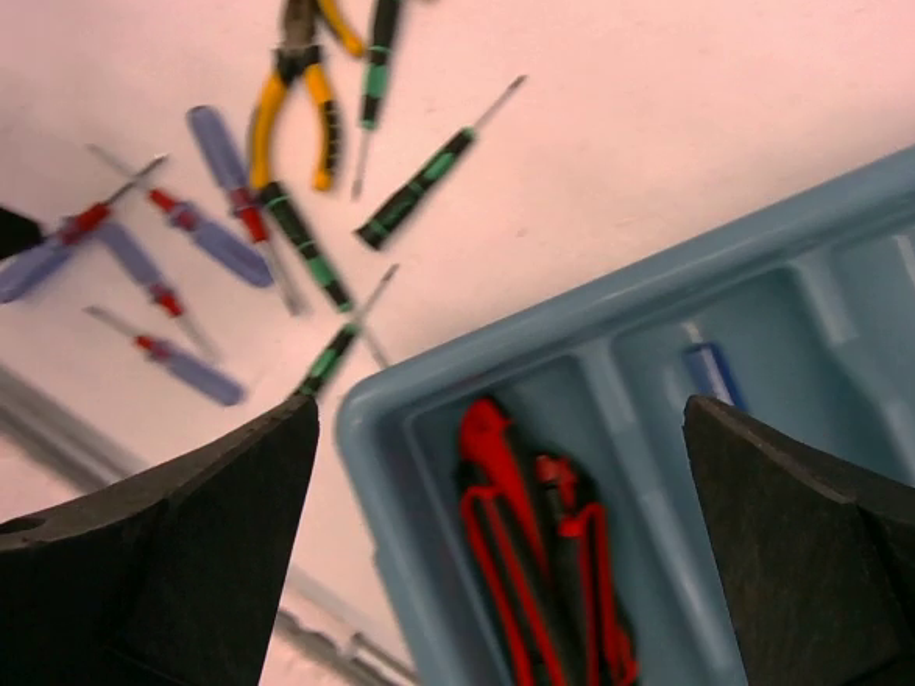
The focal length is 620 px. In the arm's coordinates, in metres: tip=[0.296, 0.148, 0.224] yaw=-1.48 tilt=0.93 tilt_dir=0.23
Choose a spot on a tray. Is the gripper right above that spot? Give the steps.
Tray: at (847, 297)
Going straight down, the gripper lands at: (568, 381)
Gap right in the picture ≈ 0.145 m
Gap up in the picture ≈ 0.043 m
Picture right, in the arm's axes = (cos(yaw), sin(yaw)) = (cos(-1.48), sin(-1.48)) = (0.091, -0.996)
Picture up, in the arm's axes = (-sin(yaw), cos(yaw)) = (0.996, 0.091)
Move = gap right * picture right + gap up * picture up = 0.145 * (0.091, -0.996) + 0.043 * (0.996, 0.091) = (0.056, -0.141) m
New position = tip + move = (0.296, 0.148) + (0.056, -0.141) = (0.352, 0.007) m
Length of the move = sqrt(0.056^2 + (-0.141)^2) = 0.152 m
Lined up (within 0.02 m)? 0.152 >= 0.02, so no
